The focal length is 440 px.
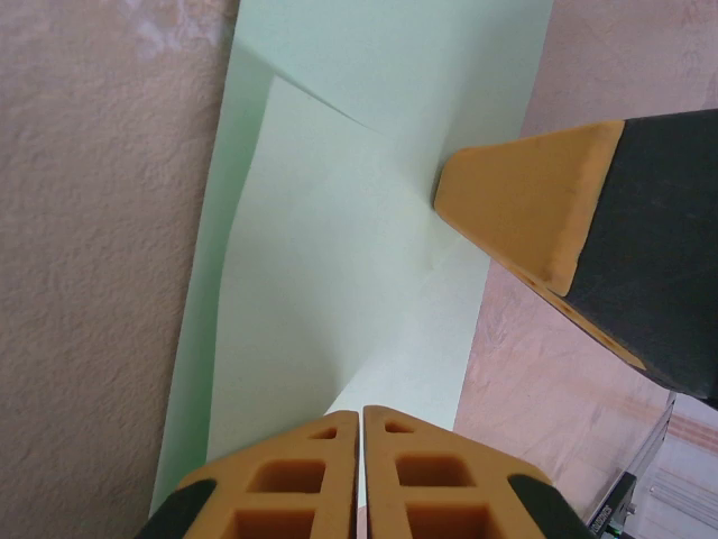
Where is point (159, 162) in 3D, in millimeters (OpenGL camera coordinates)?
(-29, 15, -64)

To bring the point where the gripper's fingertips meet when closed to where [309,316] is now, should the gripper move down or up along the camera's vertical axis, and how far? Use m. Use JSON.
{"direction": "up", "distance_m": 0.024}

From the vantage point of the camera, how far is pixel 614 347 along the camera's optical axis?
3.67 inches

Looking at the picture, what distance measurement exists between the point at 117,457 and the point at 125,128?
2.03 inches

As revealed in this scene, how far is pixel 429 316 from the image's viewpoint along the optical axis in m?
0.123

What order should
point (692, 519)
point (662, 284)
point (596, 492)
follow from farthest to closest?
1. point (692, 519)
2. point (596, 492)
3. point (662, 284)

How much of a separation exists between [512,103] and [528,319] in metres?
0.086

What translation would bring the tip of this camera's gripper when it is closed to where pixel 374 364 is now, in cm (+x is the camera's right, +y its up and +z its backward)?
(0.4, 1.0, -1.7)

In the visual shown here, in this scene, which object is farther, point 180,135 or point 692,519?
point 692,519

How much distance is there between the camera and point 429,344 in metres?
0.126

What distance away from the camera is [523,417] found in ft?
0.645

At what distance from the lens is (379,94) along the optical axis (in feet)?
0.301

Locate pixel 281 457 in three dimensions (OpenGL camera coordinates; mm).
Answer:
(-12, -31, -71)

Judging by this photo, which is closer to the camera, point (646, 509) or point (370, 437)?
point (370, 437)

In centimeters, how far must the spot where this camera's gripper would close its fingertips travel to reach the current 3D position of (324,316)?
2.5

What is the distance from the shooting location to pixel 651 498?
0.616 metres

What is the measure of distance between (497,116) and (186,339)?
0.102 m

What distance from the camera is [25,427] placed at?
0.197 ft

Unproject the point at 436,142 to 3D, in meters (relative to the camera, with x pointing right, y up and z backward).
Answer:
(0.020, 0.031, -0.108)

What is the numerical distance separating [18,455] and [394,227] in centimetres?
8.0

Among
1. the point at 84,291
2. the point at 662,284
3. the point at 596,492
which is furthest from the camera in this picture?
the point at 596,492

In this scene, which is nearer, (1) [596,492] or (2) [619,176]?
(2) [619,176]

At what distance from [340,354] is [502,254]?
0.042m

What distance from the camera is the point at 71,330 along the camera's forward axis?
6.1 cm

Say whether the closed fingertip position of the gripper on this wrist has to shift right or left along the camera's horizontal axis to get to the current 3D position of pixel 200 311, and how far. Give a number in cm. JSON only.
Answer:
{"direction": "left", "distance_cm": 2.7}

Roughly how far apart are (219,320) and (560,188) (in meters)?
0.070

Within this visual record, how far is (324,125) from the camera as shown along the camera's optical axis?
0.084m
